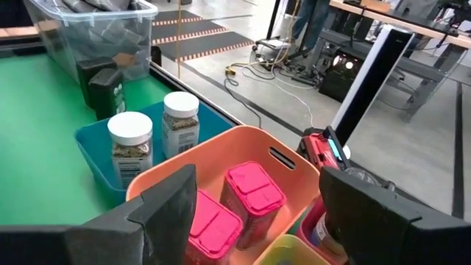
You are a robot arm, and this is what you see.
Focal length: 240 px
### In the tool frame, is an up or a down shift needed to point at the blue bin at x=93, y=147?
down

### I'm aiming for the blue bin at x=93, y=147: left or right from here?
left

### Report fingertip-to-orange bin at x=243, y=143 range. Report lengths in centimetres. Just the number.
24.8

